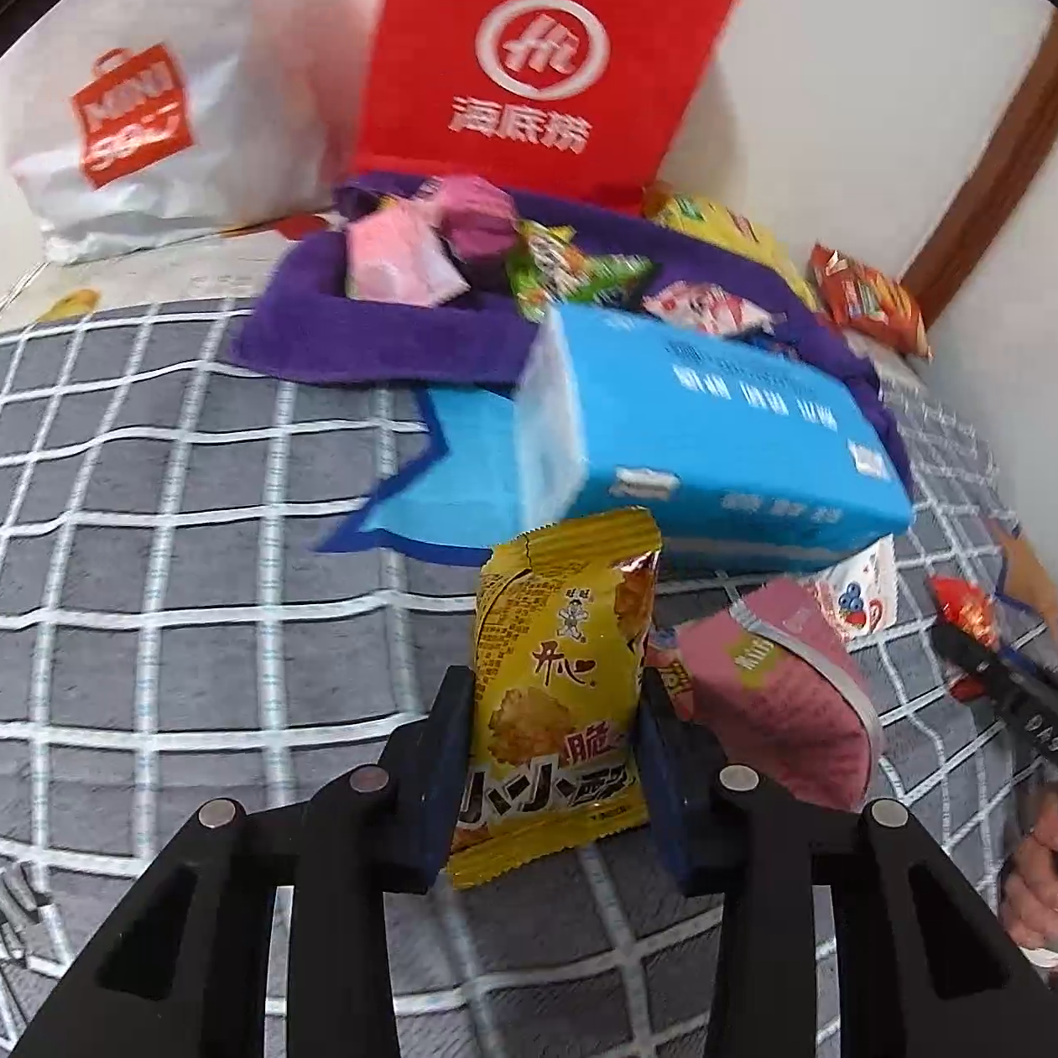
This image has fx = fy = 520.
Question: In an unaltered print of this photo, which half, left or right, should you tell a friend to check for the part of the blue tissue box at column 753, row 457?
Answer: Right.

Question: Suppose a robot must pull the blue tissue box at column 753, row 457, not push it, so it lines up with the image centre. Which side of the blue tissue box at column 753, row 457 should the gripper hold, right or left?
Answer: Left.

